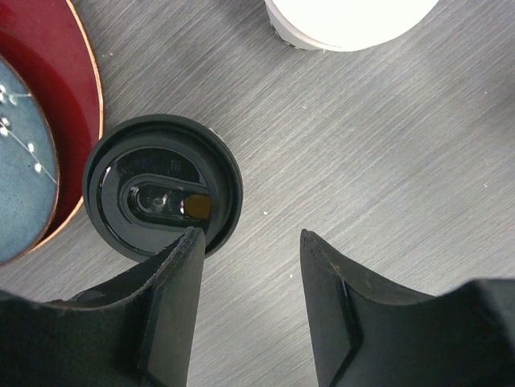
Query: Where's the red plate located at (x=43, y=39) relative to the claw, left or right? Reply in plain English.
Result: left
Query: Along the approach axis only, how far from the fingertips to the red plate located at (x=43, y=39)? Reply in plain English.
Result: 17.1 cm ahead.
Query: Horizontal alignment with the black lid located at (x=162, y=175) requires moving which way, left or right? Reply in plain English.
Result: Left, judging by the image.
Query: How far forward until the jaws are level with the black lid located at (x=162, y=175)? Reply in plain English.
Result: 3.1 cm from the fingertips.
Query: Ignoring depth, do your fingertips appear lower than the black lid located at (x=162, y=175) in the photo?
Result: Yes.
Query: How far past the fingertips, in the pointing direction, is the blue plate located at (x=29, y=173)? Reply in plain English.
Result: About 10.2 cm.
